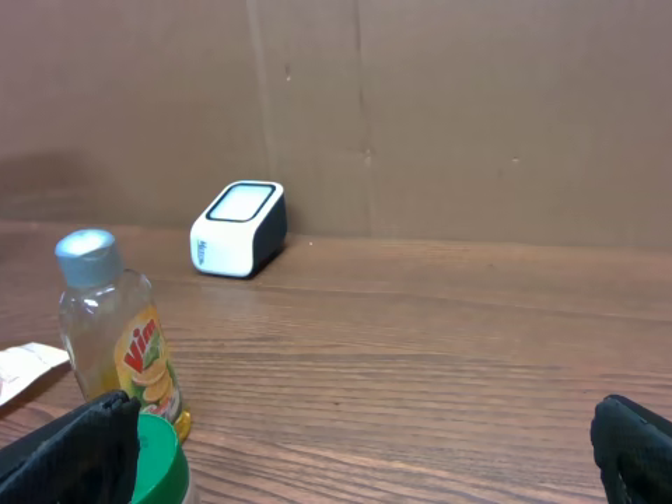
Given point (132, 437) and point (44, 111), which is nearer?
point (132, 437)

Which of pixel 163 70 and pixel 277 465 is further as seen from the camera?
pixel 163 70

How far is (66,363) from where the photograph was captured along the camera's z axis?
447 millimetres

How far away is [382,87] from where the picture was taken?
572 millimetres

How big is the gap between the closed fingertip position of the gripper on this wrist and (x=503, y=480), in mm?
239

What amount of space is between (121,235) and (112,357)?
50.9 cm

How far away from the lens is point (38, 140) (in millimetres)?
791

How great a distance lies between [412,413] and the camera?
1.123ft

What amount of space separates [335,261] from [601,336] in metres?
0.322

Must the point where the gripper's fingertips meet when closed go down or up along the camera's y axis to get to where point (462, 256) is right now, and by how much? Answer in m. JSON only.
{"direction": "up", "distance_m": 0.028}

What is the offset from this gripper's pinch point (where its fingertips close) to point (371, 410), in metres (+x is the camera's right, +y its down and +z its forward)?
(0.020, 0.088, 0.254)

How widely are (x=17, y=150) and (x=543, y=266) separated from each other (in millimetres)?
861

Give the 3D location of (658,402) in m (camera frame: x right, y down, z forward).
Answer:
(0.245, 0.114, 0.321)

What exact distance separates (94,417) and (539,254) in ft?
1.853

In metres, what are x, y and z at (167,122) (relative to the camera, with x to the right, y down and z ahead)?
(-0.248, -0.193, 0.696)

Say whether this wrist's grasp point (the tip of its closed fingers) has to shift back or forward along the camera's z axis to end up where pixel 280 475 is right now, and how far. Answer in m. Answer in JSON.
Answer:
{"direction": "forward", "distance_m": 0.212}

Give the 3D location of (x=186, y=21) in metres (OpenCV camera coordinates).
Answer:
(-0.197, -0.307, 0.620)

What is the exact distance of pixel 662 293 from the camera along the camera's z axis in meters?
0.453

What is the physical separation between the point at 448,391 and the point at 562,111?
366 millimetres

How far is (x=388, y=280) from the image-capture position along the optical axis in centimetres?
53.5

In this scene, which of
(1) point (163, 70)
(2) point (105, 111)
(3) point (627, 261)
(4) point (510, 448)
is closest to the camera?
(4) point (510, 448)

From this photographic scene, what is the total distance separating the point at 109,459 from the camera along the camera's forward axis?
0.292 ft

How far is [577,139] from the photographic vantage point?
0.521 m

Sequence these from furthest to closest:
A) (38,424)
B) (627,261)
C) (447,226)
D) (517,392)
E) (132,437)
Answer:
(447,226)
(627,261)
(38,424)
(517,392)
(132,437)

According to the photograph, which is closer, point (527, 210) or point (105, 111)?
point (527, 210)

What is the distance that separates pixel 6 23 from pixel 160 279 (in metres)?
0.477

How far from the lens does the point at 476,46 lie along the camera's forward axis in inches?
20.37
